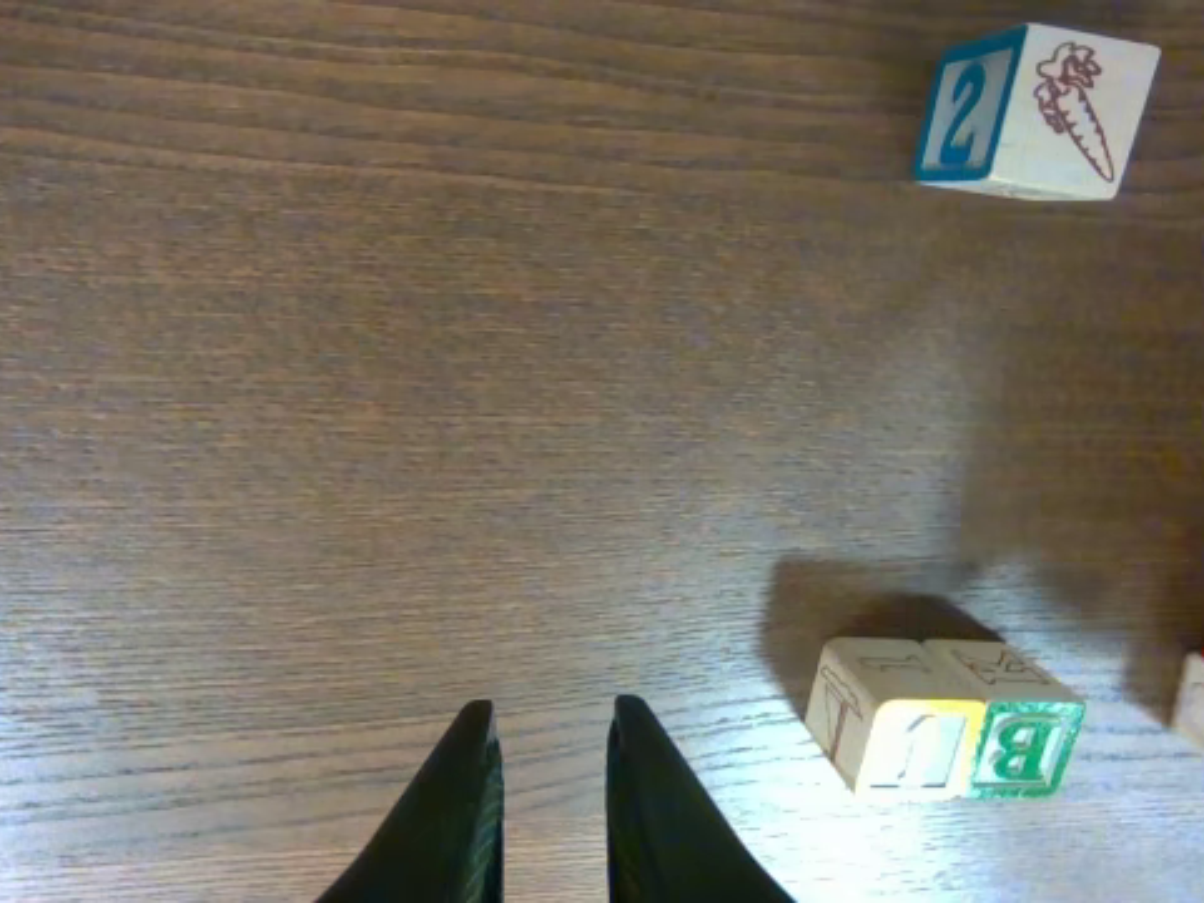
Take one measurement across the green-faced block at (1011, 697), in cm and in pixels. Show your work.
Real size ≈ 4.0 cm
Endpoints: (996, 643), (1040, 794)
Size in the image = √((1040 − 996)² + (794 − 643)²) = 157 px
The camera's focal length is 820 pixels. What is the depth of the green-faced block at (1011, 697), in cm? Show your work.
Distance from the camera = focal length × real size ÷ size in the image = 820 × 4.0 ÷ 157 = 20.9 cm
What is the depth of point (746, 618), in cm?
22.2
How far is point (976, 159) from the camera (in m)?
0.168
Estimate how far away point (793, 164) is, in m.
0.188
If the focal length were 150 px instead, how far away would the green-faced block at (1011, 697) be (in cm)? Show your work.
Distance from the camera = focal length × real size ÷ size in the image = 150 × 4.0 ÷ 157 = 3.8 cm
